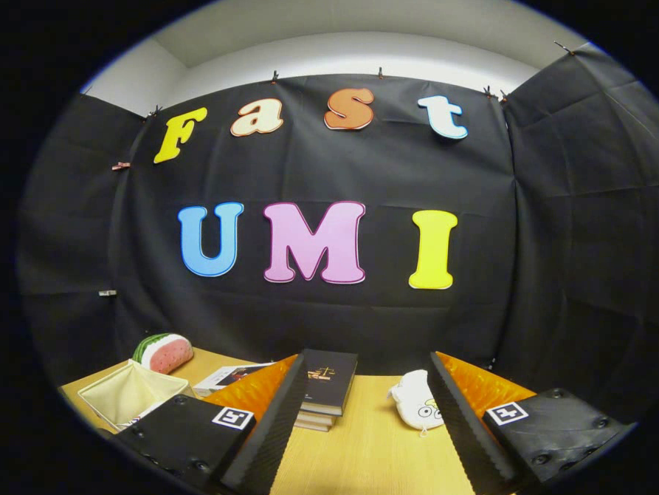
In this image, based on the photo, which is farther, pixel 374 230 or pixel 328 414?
pixel 374 230

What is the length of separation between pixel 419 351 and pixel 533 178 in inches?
36.84

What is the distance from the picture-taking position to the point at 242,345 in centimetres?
87.0

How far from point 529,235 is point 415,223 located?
0.49 metres

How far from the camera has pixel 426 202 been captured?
821 mm

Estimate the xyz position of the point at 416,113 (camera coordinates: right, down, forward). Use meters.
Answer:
(0.338, -0.665, 0.835)

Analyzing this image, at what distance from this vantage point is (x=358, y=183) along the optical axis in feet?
2.79

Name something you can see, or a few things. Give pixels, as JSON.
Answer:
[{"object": "counter", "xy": [363, 451]}]

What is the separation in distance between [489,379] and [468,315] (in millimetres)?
868

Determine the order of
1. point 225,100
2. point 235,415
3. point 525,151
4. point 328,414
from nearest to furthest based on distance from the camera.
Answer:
point 235,415 → point 328,414 → point 525,151 → point 225,100

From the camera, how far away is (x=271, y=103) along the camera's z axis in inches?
35.46

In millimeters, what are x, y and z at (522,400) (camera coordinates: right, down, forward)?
(73, 69, 52)

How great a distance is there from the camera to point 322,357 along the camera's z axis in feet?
1.99

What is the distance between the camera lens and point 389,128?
0.84 metres

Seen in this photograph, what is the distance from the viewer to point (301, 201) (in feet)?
2.85

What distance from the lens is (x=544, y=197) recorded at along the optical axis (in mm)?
629

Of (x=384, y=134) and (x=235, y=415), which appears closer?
(x=235, y=415)

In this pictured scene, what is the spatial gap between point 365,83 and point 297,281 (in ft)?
3.42
